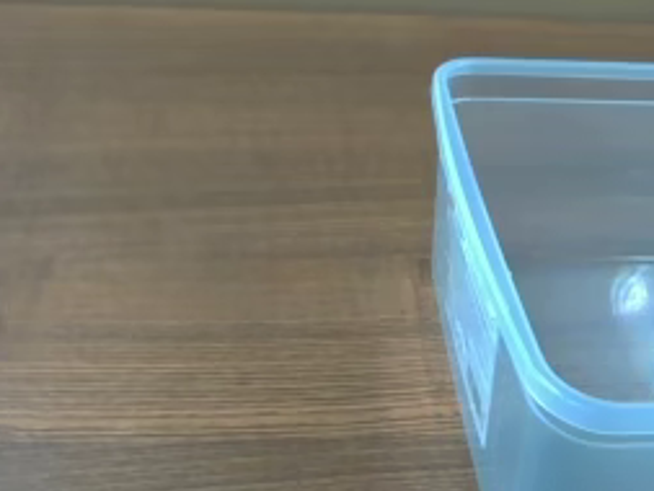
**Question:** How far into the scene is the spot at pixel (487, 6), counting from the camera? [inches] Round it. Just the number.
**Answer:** 24

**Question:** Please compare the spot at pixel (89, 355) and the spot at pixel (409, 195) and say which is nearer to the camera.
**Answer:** spot at pixel (89, 355)

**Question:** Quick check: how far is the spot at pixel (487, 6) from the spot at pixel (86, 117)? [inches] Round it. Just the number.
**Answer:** 12

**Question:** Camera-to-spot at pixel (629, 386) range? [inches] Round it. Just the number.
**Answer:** 13

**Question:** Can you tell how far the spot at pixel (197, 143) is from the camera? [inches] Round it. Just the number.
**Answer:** 18

